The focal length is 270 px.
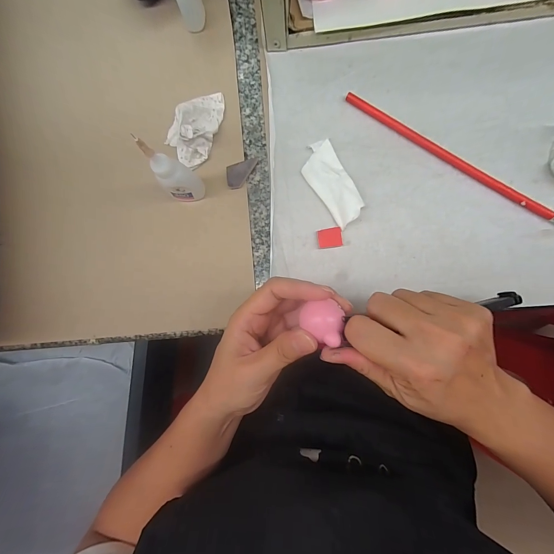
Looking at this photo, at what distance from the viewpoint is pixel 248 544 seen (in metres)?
0.176

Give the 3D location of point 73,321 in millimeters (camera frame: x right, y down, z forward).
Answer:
(-260, 56, 348)

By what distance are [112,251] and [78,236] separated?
51 millimetres

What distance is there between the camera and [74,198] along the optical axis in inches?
12.72

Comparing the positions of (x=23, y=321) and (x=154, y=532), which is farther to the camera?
(x=23, y=321)

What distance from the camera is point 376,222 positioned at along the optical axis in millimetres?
259

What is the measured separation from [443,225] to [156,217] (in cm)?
38.5

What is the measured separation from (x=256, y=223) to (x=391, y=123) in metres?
0.161

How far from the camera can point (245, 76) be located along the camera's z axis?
27.5 centimetres

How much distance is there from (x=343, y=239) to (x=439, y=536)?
22.4 cm

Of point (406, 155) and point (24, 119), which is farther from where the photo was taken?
point (24, 119)

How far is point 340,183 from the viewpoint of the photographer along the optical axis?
25.4 cm

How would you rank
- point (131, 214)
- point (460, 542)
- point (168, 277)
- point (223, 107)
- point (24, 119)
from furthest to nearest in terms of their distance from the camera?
1. point (168, 277)
2. point (131, 214)
3. point (24, 119)
4. point (223, 107)
5. point (460, 542)

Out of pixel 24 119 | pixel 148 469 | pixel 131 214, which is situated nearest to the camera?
pixel 148 469

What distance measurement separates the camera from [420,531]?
18.7 cm

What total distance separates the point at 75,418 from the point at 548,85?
835mm

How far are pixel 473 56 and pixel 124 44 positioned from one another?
417 millimetres

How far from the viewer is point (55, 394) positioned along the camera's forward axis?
20.64 inches

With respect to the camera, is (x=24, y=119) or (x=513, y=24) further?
(x=24, y=119)

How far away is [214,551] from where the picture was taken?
0.172m

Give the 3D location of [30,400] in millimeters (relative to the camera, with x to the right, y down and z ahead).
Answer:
(-476, 237, 527)

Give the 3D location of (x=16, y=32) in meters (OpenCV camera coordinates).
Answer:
(-0.311, -0.292, 0.317)

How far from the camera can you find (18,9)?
0.324 m
